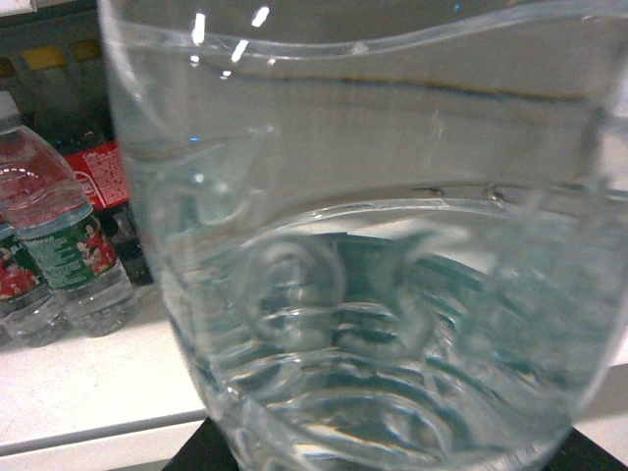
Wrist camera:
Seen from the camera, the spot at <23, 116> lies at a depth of 30.8 cm.
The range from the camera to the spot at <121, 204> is 38.8 cm.
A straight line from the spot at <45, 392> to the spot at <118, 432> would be 8.9 cm long.
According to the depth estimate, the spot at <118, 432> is 28.8 cm from the camera.
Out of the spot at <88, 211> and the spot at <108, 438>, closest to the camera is the spot at <108, 438>.
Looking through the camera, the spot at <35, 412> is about 30.8 cm away.
